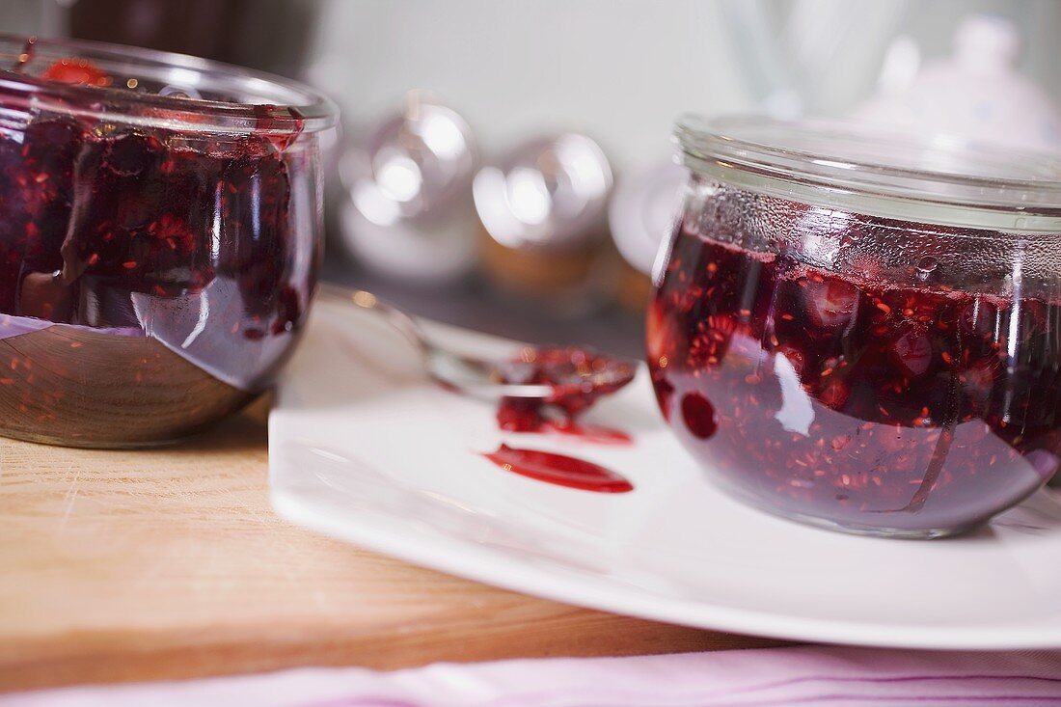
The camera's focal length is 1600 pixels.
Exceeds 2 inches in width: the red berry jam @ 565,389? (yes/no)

no

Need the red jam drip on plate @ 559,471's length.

about 1.3 inches

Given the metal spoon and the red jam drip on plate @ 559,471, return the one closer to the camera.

the red jam drip on plate

